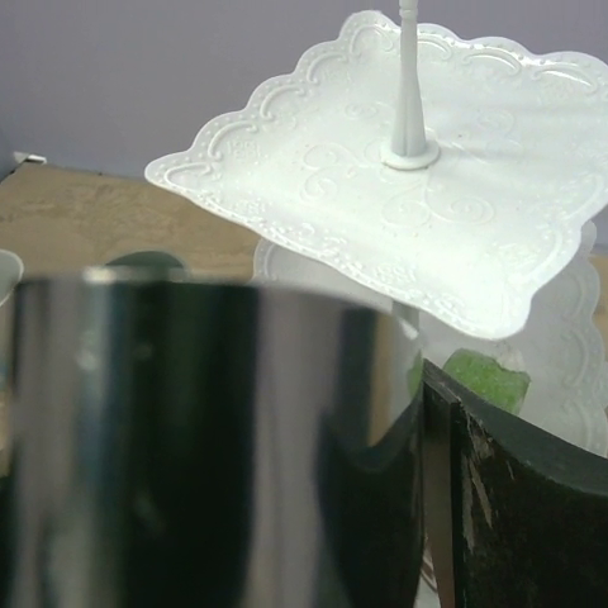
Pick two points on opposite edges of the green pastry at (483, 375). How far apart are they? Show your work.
True span ≈ 3.4 cm
Endpoints: (449, 358), (525, 396)
Apparent span = √((525 − 449)² + (396 − 358)²) = 85 px
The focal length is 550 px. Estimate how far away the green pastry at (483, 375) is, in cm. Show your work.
Depth = focal length × true span ÷ apparent span = 550 × 3.4 ÷ 85 = 22.0 cm
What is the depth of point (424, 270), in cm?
15.9
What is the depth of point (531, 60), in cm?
21.9
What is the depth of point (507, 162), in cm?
19.0
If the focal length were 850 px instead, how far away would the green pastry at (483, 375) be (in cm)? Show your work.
Depth = focal length × true span ÷ apparent span = 850 × 3.4 ÷ 85 = 34.0 cm
